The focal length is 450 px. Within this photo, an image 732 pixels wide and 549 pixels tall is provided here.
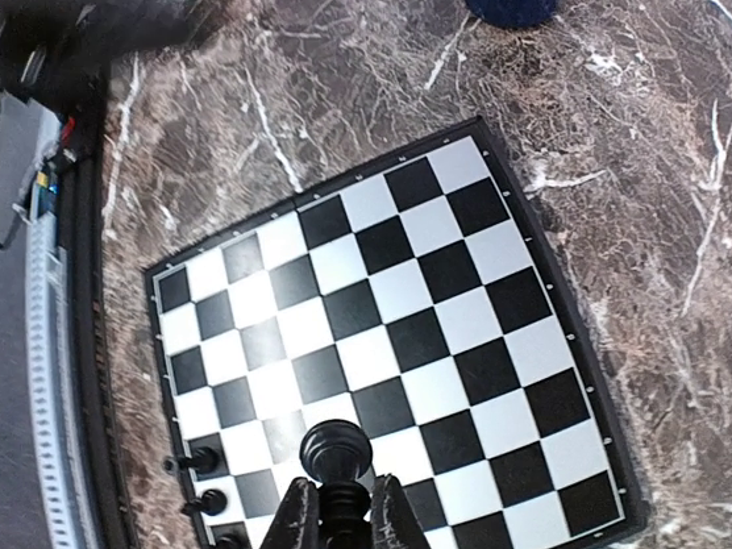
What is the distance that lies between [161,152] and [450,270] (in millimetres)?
292

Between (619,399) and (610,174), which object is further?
(610,174)

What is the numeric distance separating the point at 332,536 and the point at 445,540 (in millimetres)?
197

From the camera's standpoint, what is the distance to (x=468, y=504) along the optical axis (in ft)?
0.750

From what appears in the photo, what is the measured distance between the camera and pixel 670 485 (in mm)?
211

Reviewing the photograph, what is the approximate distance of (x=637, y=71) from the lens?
0.914 ft

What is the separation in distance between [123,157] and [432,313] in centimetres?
34.5

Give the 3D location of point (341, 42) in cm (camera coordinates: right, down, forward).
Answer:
(-1.9, -20.2, 35.8)

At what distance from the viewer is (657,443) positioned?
221mm

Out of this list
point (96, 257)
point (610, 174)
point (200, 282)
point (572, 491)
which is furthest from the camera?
point (96, 257)

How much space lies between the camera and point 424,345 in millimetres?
259

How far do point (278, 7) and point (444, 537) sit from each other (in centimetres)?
47.1

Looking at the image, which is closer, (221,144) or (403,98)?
(403,98)

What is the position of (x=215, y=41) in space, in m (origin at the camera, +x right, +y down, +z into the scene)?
(-0.154, -0.242, 0.407)

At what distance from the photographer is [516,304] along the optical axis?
0.250 metres

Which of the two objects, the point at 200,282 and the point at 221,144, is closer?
the point at 200,282

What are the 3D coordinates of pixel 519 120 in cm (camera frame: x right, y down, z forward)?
(11.0, -10.8, 29.5)

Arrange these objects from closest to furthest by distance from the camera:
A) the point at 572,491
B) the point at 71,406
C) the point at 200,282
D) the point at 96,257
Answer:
the point at 572,491, the point at 200,282, the point at 71,406, the point at 96,257

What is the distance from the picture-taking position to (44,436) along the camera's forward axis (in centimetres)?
33.9

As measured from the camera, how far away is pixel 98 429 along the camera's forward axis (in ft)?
1.073

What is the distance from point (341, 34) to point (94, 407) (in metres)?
0.395

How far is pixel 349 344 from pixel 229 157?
0.194 metres

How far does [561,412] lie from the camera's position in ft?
0.748
